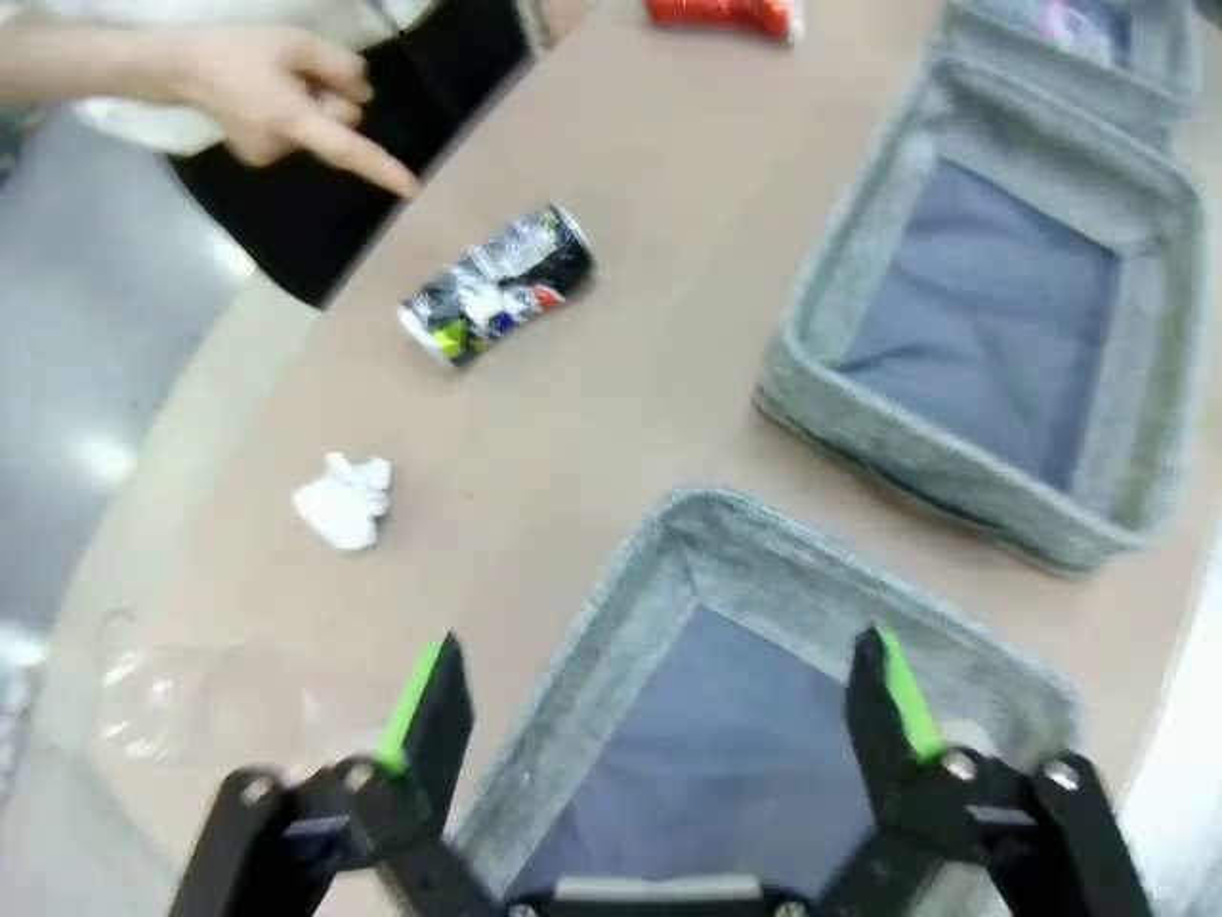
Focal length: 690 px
How wide does the hand have to open to take the black can?
=> 0.053 m
Next, the distance between the table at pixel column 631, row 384 and the black can at pixel column 499, row 287.
=> 0.096 m
Length of the black can?
=> 0.113 m
